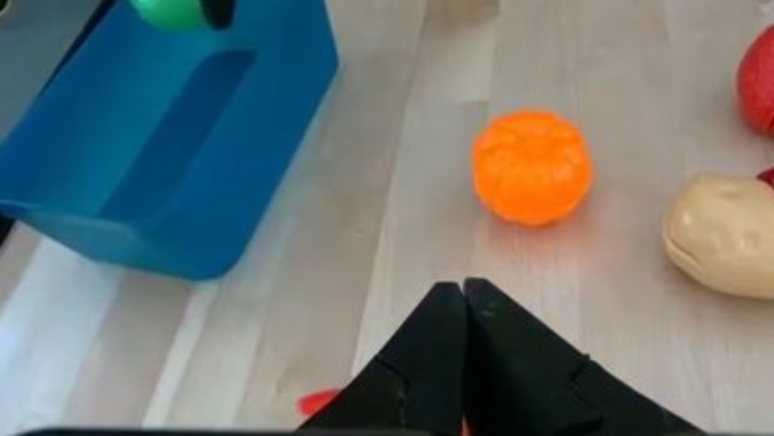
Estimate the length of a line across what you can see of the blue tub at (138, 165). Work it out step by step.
Real size ≈ 13.7 cm
Edges: (83, 46), (292, 157)
Apparent size = √((292 - 83)² + (157 - 46)²) = 237 px
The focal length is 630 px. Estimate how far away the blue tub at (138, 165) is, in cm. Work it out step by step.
Distance from the camera = focal length × real size / apparent size = 630 × 13.7 / 237 = 36.4 cm
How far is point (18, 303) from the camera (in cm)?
34.2
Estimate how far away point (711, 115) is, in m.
0.295
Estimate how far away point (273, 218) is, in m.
0.329
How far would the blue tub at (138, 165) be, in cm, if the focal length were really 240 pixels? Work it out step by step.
Distance from the camera = focal length × real size / apparent size = 240 × 13.7 / 237 = 13.9 cm
